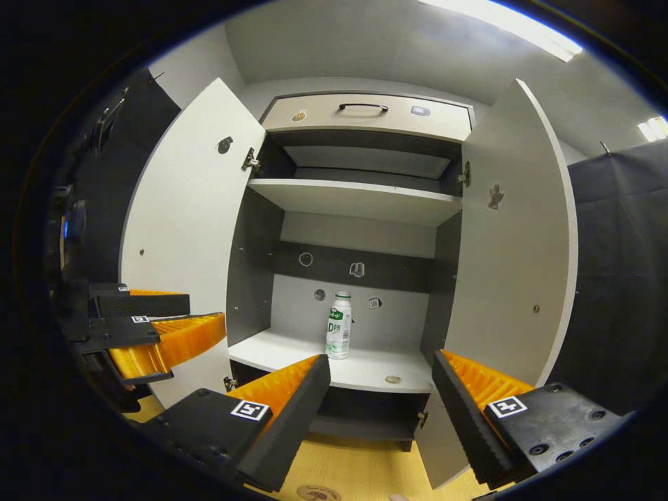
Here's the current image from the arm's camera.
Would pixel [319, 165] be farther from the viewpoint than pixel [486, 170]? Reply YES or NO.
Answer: YES
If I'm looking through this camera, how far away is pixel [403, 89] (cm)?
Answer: 133.3
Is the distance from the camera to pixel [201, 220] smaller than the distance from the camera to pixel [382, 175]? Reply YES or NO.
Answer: YES
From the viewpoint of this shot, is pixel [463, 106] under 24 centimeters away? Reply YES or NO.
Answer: NO
